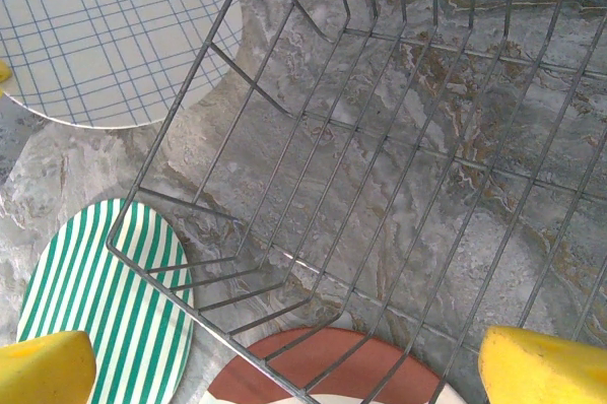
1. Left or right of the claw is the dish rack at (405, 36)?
right
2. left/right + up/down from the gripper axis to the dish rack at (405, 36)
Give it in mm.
right: 105 / up: 54
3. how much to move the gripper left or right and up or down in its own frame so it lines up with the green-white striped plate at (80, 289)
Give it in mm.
left: 222 / down: 202
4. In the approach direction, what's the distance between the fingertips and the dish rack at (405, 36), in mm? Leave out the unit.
298
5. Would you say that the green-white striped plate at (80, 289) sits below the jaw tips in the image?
no
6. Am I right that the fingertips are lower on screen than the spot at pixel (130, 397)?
no
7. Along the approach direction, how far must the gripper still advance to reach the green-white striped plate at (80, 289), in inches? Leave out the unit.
11.0
